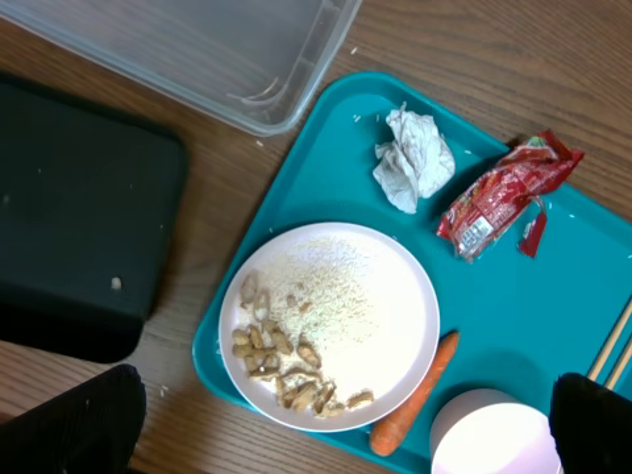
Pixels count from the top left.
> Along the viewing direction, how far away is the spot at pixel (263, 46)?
I'd say 338 millimeters.
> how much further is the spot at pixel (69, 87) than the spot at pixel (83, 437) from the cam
My estimate is 260 millimeters.
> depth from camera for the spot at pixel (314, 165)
That's 355 millimeters.
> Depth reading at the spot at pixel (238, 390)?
Its depth is about 362 millimeters.
